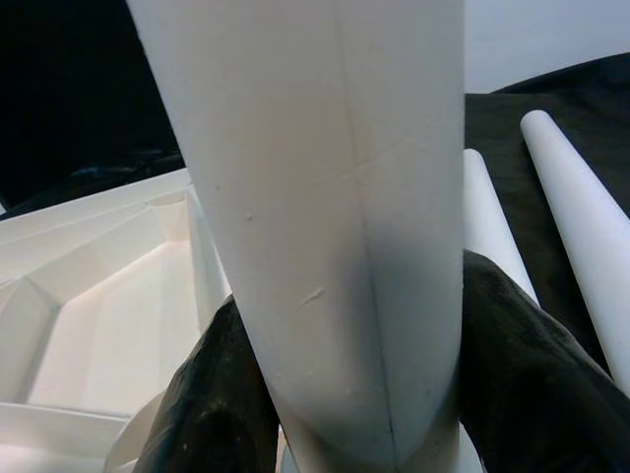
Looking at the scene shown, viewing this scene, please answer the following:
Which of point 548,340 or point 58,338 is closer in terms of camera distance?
point 548,340

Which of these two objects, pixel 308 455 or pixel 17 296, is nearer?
pixel 308 455

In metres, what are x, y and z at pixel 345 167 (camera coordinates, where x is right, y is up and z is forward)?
(0.004, 0.008, 0.050)

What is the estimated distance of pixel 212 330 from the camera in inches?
2.71

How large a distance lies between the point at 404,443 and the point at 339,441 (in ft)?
0.035

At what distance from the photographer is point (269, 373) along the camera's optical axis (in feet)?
0.208

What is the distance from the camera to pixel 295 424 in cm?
6.6

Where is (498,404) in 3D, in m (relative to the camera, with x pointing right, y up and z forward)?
(0.028, -0.027, 0.061)

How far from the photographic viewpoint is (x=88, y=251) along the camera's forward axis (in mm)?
259

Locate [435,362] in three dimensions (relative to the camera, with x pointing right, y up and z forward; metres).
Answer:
(0.018, -0.020, 0.061)

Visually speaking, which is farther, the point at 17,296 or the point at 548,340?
the point at 17,296

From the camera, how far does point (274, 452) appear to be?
7.1 cm

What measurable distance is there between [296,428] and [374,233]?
0.037m

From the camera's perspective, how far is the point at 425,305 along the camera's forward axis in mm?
57

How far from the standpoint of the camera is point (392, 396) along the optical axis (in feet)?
0.196

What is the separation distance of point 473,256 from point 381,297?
0.031 m

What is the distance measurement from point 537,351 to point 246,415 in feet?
0.146

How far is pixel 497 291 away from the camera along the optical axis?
0.067m

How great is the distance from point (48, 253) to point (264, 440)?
0.810 ft

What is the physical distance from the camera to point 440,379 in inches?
2.49
